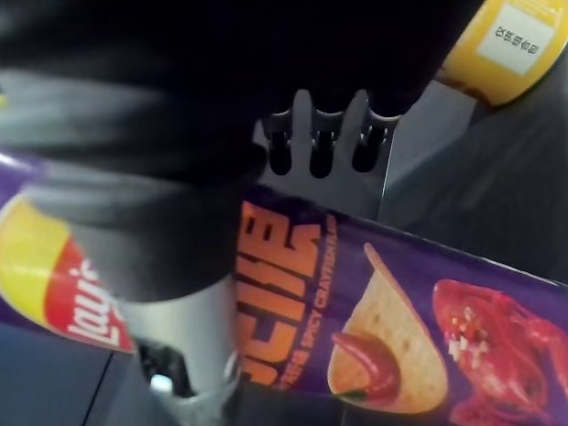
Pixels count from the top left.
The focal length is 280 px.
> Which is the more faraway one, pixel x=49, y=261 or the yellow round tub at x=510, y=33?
The yellow round tub at x=510, y=33
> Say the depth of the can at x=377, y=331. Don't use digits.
Eight centimetres
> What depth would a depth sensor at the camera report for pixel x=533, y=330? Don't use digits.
Nine centimetres
